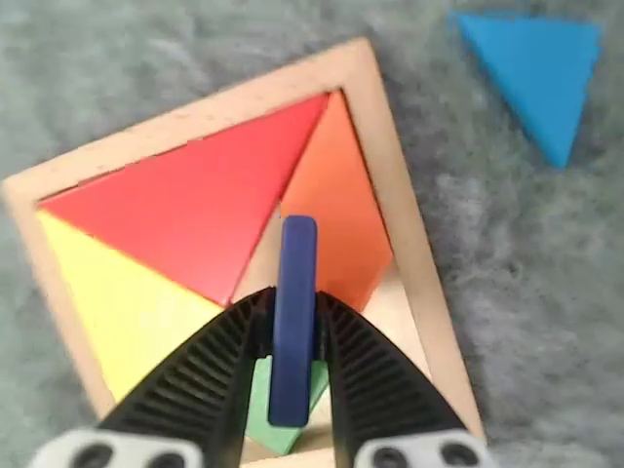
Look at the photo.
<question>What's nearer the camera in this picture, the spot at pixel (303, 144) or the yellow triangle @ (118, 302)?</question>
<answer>The spot at pixel (303, 144)</answer>
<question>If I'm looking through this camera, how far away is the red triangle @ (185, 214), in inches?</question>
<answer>5.3 in</answer>
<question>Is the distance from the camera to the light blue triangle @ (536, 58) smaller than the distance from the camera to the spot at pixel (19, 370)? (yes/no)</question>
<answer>Yes</answer>
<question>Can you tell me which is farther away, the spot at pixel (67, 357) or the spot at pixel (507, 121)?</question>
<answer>The spot at pixel (67, 357)</answer>
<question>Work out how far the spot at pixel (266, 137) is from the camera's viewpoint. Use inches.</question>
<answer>4.9 in</answer>
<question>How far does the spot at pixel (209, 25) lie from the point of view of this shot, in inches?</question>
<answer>5.2 in</answer>
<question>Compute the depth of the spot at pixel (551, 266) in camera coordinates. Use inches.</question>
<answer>4.9 in</answer>
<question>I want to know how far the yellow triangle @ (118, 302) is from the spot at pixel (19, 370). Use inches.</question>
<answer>2.7 in</answer>
